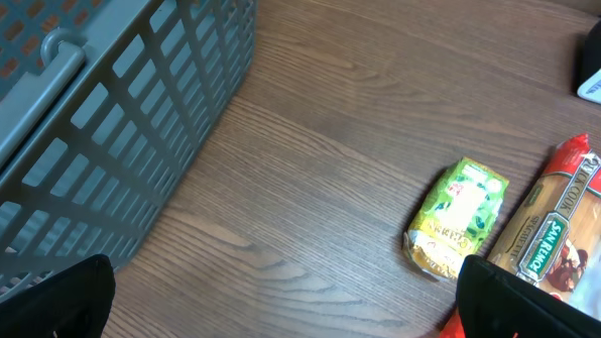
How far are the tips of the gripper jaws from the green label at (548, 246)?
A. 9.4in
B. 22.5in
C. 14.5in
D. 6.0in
C
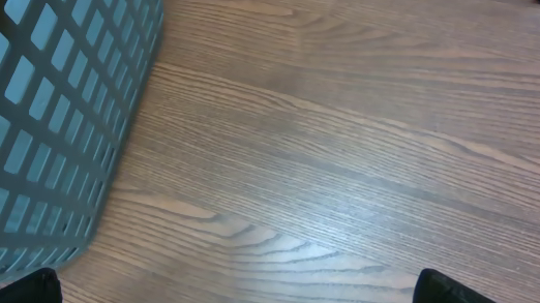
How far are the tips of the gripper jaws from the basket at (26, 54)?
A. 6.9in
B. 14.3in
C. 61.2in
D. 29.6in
A
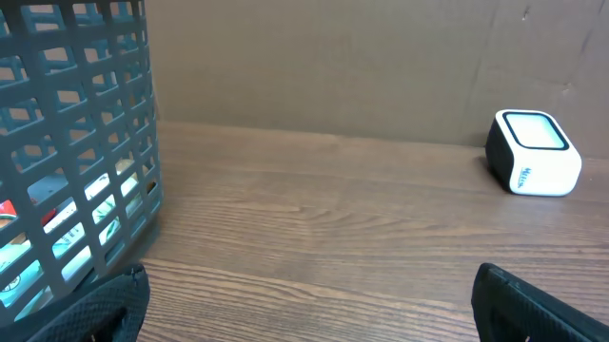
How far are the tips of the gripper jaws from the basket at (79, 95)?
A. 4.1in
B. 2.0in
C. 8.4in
C
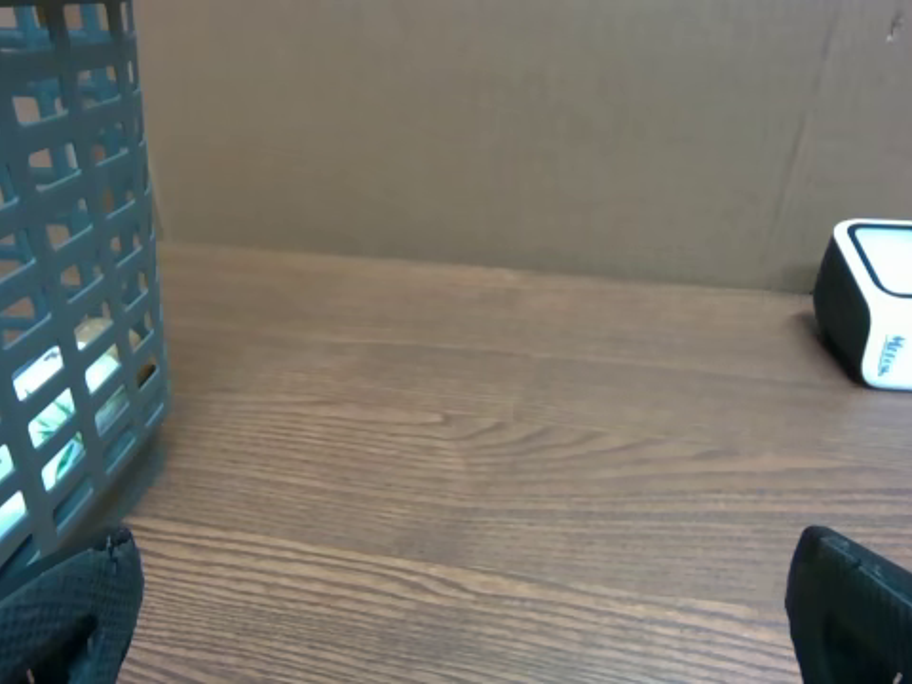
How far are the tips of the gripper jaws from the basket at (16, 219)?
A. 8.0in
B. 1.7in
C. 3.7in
A
